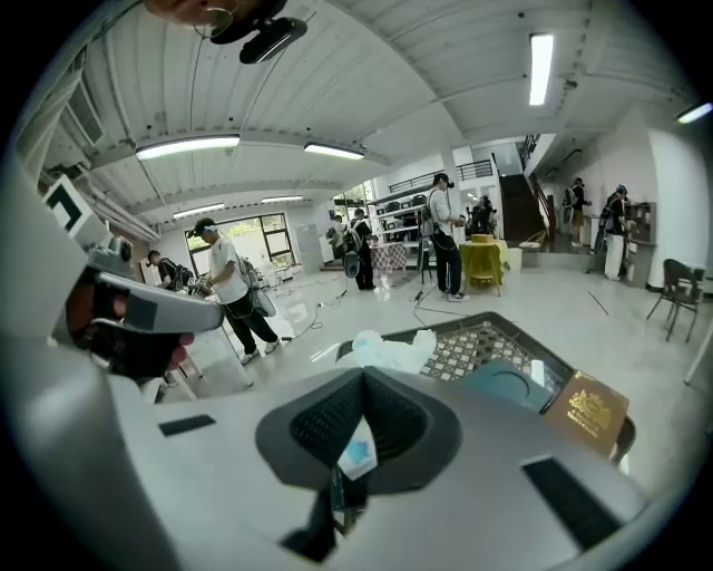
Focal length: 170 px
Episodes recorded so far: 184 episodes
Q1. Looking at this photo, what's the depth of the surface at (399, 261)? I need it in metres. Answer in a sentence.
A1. The surface at (399, 261) is at a depth of 3.12 meters.

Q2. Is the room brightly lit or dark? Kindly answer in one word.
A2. Bright

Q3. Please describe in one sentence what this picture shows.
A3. A wide-angle view over a gripper shows a dark tray holding several items, with a number of people standing at work in a large, white-walled room behind it.

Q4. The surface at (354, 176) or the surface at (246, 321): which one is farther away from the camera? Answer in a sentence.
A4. From the camera's viewpoint, the farther of the surface at (354, 176) and the surface at (246, 321) is the surface at (354, 176).

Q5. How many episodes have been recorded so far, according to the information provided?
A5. A total of 184 episodes have been recorded so far.

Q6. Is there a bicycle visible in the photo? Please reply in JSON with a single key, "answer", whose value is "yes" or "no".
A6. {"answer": "no"}

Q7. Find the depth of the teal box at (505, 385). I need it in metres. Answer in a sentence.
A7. The teal box at (505, 385) sits 0.23 meters from the camera.

